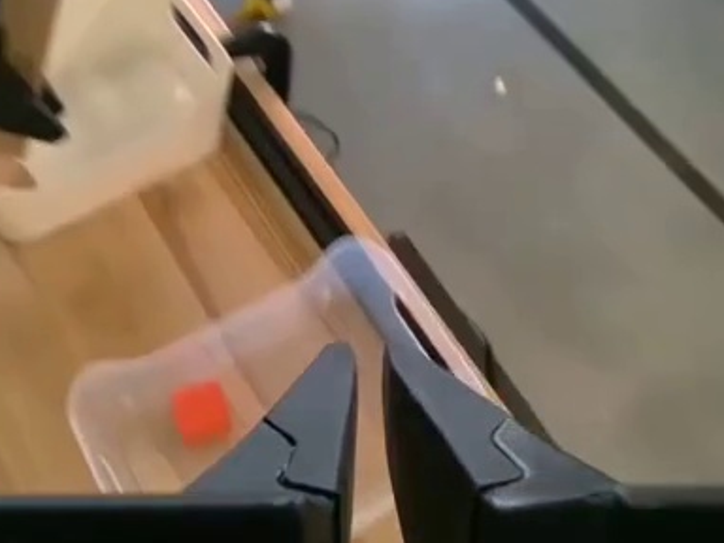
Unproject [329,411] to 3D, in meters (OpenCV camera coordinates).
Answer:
(-0.004, 0.018, 0.077)

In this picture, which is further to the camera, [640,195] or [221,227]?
[640,195]

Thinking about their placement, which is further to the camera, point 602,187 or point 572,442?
point 602,187

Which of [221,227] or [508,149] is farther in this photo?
[508,149]

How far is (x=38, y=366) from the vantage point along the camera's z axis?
1.245ft

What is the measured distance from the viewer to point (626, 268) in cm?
161.4

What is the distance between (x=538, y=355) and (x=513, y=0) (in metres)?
1.181

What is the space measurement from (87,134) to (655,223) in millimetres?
1588

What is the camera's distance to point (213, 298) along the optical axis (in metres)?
0.424

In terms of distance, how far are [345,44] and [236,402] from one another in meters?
1.575

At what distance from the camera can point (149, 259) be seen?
0.427 meters

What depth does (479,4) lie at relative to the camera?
1.948 metres

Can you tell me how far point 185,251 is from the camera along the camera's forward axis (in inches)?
17.14

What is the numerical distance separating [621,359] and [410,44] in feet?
3.439

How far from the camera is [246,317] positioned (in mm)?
421

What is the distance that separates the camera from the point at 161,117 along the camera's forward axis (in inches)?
18.76

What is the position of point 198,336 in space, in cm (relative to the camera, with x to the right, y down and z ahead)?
(-11.1, 4.4, 40.9)

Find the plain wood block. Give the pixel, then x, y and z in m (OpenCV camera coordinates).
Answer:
[32,6], at (-0.149, -0.120, 0.263)
